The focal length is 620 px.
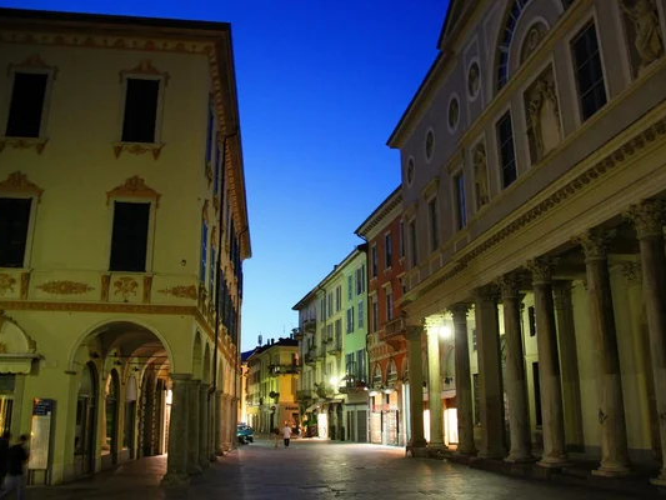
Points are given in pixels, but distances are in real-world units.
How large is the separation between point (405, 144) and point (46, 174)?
18068 mm

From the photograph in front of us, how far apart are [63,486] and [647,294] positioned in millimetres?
15053

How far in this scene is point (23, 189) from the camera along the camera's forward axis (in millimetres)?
17804

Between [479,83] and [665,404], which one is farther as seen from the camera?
[479,83]

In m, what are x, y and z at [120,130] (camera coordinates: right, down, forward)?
(-6.29, -3.54, 18.60)

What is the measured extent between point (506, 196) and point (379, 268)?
78.3 feet

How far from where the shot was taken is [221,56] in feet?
65.2

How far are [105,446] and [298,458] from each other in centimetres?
907

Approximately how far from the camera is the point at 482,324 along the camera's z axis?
21045 mm

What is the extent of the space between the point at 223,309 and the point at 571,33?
17.9m

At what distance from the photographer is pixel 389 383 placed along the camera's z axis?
128ft

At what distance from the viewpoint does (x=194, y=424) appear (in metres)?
19.1

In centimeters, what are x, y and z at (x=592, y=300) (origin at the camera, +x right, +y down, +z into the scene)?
(631, 123, 1509)

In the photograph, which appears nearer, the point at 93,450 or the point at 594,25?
the point at 594,25

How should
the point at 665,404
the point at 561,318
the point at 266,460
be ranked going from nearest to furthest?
the point at 665,404, the point at 561,318, the point at 266,460

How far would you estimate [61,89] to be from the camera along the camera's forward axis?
18670 millimetres

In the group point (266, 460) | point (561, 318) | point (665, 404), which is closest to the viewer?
point (665, 404)

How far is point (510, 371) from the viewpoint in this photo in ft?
62.2

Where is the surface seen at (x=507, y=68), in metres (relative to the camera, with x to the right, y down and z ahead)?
(5.64, -5.85, 20.05)

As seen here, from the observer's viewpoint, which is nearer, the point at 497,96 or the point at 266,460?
the point at 497,96

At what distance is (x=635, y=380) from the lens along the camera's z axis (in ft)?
62.1

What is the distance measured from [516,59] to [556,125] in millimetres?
3302

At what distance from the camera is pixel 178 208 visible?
18.1 meters
